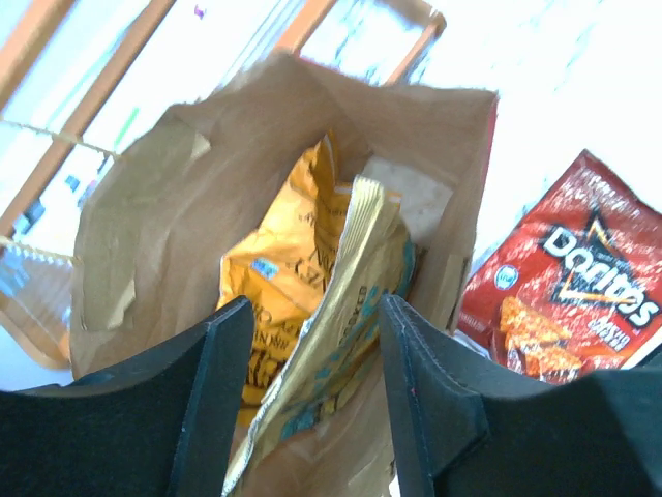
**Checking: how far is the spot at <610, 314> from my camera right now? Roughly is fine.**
approx. 39 cm

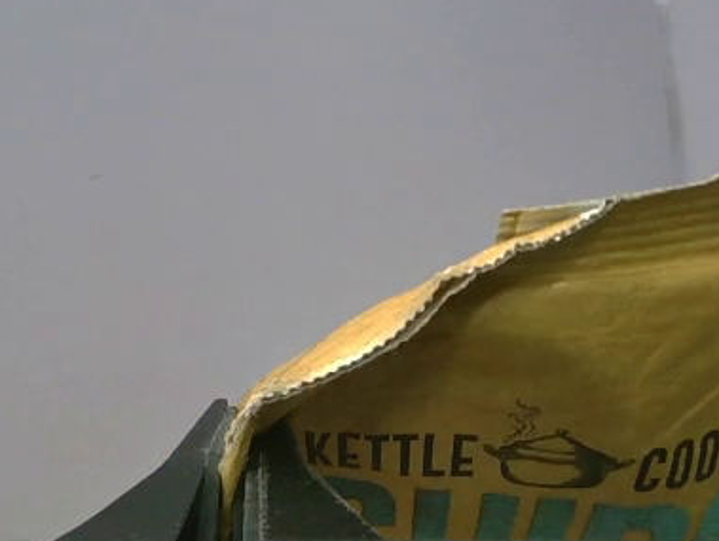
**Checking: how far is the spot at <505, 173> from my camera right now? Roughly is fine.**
approx. 82 cm

